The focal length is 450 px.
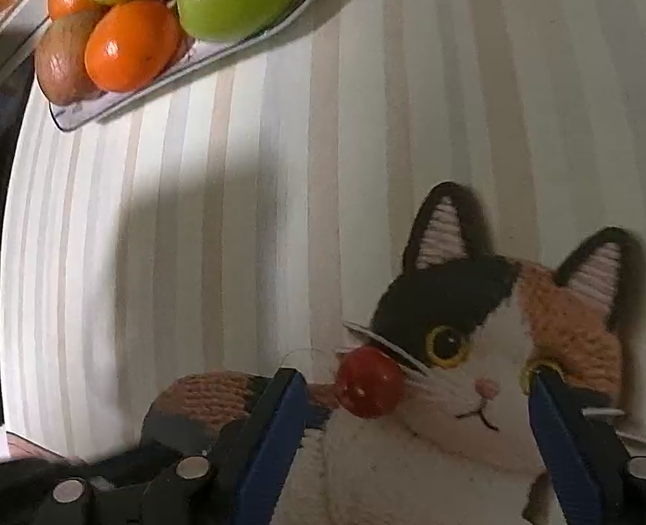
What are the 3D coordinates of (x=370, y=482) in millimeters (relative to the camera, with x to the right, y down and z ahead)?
(16, 92, 174)

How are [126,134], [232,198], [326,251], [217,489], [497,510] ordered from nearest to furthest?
[217,489] → [497,510] → [326,251] → [232,198] → [126,134]

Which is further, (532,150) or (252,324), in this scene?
(252,324)

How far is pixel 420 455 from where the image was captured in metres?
0.165

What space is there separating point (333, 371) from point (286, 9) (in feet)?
0.545

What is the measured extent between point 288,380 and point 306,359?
8.8 cm

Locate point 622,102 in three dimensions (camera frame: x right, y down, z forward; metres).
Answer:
(0.116, -0.065, 0.143)

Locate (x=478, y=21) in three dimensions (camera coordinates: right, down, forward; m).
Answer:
(0.065, -0.110, 0.176)

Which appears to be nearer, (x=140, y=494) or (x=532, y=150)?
(x=140, y=494)

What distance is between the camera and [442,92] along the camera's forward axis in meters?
0.180

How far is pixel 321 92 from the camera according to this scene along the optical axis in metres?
0.209

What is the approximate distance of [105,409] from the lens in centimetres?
26.1

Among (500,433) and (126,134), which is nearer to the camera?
(500,433)

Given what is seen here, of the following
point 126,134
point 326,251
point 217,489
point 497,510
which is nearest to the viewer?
point 217,489

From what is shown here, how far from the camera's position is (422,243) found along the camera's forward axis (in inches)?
6.93

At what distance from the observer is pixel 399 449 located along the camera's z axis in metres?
0.170

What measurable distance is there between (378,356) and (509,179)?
0.084 meters

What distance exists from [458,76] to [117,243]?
0.218m

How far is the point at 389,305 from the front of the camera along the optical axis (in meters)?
0.179

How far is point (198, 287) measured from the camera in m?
0.229

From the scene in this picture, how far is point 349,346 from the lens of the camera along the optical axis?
0.186 metres

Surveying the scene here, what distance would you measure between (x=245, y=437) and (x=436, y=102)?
152 millimetres

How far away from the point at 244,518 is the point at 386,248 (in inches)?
5.11
